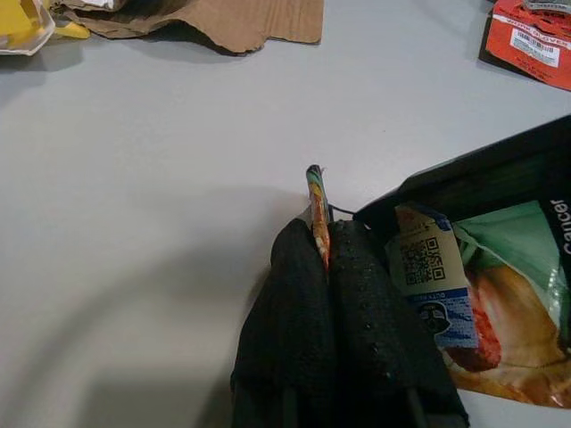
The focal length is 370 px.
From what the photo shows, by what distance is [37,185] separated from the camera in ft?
0.389

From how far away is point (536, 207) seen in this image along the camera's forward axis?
3.05 inches

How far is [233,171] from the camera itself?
0.425 feet

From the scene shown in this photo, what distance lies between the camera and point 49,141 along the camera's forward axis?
130 millimetres

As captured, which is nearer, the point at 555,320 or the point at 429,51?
the point at 555,320

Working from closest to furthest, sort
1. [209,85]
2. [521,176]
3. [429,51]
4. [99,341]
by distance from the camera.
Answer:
[521,176] < [99,341] < [209,85] < [429,51]

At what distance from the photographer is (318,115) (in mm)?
151

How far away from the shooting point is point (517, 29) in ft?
0.674

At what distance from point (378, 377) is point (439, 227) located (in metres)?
0.045

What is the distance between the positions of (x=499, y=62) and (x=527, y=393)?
180 mm

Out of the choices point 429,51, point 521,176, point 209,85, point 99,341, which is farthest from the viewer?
point 429,51

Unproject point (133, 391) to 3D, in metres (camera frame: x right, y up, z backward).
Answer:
(-0.037, -0.044, -0.088)

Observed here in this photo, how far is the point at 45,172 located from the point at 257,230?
7.5 centimetres

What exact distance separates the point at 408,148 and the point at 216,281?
93mm

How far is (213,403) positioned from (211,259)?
0.039 m

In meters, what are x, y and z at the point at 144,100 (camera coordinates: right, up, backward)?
(-0.057, 0.046, -0.146)

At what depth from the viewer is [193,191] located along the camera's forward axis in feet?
0.403

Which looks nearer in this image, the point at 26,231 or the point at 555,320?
the point at 555,320

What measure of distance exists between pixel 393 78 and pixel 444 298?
0.126 meters

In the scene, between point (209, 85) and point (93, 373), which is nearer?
point (93, 373)

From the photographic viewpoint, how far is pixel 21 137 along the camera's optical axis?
0.129 meters

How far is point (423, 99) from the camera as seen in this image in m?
0.165

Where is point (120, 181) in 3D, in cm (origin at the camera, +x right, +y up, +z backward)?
(-5.5, 1.1, -12.2)
